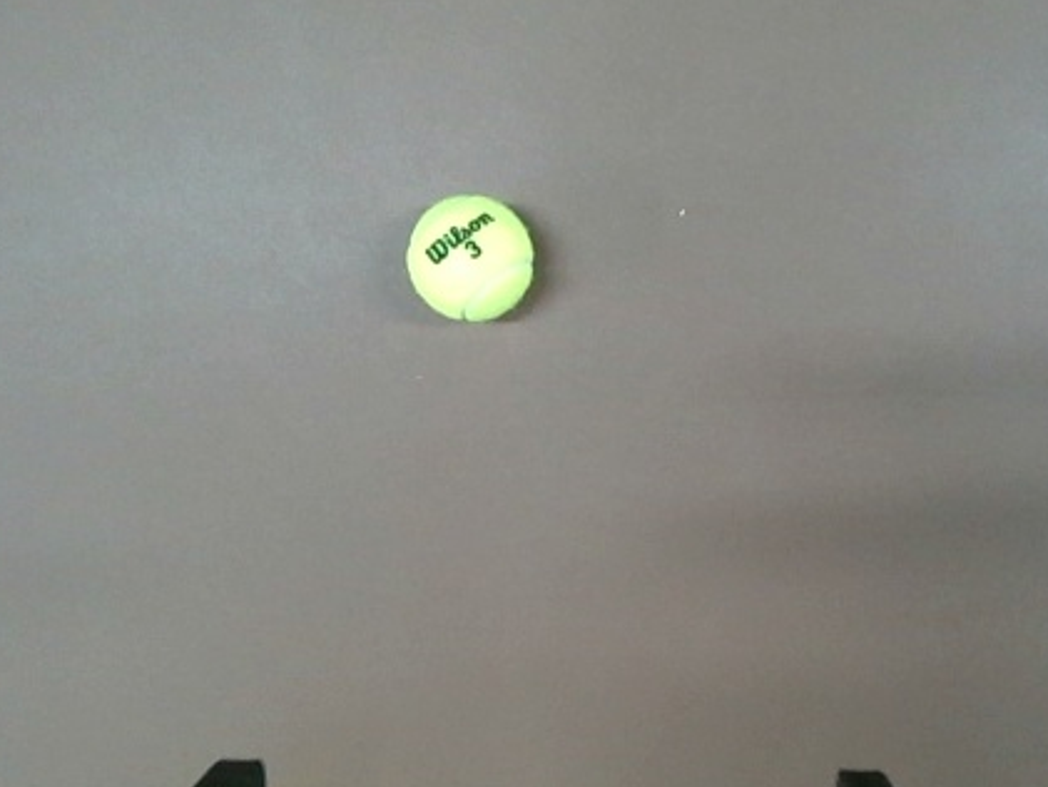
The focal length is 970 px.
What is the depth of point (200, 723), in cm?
62.1
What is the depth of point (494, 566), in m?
0.60
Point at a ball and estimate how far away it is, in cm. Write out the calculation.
Location: (469, 260)
Opposite edges: (471, 195), (471, 320)
Apparent span = 320 − 195 = 125 px
Actual span ≈ 6.6 cm
Distance = focal length × actual span ÷ apparent span = 970 × 6.6 ÷ 125 = 51.2 cm
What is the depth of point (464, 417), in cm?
58.4
